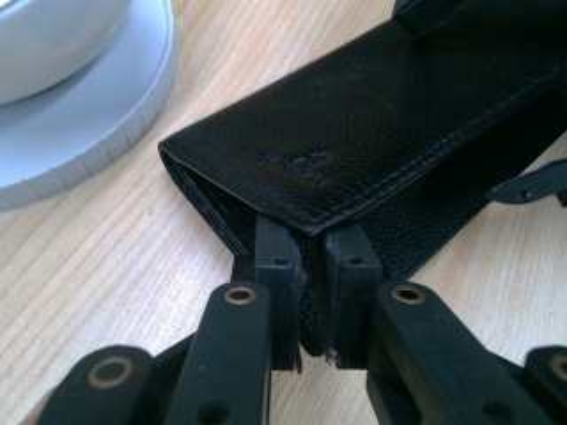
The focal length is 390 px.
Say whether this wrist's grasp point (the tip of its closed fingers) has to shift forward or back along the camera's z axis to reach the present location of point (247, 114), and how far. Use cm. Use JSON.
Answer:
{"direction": "forward", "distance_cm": 1.8}

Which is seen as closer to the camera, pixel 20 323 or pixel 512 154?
pixel 20 323

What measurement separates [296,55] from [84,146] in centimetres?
11.3

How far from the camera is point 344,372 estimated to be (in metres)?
0.134

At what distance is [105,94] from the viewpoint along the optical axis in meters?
0.153

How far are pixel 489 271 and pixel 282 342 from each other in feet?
0.380

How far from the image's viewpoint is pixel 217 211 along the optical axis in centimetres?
12.8

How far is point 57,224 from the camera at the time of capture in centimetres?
14.1

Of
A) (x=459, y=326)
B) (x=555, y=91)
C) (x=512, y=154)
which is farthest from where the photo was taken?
(x=555, y=91)

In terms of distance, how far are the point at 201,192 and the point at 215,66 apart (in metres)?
0.085

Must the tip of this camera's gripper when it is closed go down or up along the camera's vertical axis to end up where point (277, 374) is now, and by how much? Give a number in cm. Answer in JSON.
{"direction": "down", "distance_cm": 4.8}

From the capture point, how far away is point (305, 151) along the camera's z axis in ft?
0.346

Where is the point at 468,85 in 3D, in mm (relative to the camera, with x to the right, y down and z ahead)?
(58, -40, 124)

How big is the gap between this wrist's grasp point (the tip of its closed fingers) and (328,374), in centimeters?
5.4

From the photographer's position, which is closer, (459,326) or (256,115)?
(459,326)

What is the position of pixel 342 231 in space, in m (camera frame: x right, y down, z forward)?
(0.013, 0.004, 0.085)

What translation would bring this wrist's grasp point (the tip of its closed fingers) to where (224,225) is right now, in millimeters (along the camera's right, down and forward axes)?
(-24, -3, 16)

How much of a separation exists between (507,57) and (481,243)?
0.072m

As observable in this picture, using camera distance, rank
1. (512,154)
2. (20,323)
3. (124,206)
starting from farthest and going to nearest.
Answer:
(512,154) > (124,206) > (20,323)

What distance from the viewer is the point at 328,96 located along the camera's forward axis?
133 millimetres

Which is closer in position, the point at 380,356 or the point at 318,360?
the point at 380,356

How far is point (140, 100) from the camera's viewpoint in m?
0.154

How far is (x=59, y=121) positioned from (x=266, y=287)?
0.396 feet

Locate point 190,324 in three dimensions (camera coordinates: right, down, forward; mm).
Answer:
(-33, 40, 134)

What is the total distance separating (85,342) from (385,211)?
4.63 inches

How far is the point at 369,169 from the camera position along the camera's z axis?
0.097 metres

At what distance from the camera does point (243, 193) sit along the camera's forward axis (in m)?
0.097
